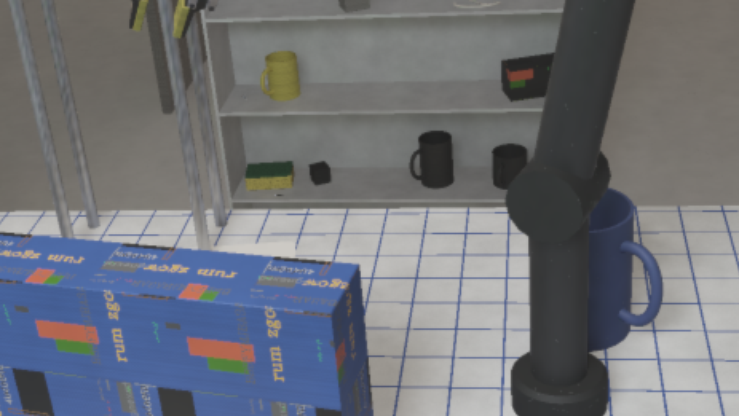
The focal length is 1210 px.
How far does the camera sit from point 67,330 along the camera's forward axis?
79.2 centimetres

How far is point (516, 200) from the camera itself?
839 millimetres

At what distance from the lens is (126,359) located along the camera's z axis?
78.9 centimetres

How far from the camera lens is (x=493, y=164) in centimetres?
272.1

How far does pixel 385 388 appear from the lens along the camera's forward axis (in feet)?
3.22

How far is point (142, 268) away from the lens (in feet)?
2.58

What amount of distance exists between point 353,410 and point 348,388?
0.85 inches

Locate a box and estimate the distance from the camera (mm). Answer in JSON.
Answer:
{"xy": [157, 383], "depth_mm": 791}

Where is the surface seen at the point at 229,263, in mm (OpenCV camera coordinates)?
(-91, 36, 784)

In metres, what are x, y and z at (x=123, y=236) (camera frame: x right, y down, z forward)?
(-0.254, 0.030, 1.242)

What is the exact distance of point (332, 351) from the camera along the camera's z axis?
73.6 centimetres

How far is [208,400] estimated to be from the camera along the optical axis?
78.6 centimetres
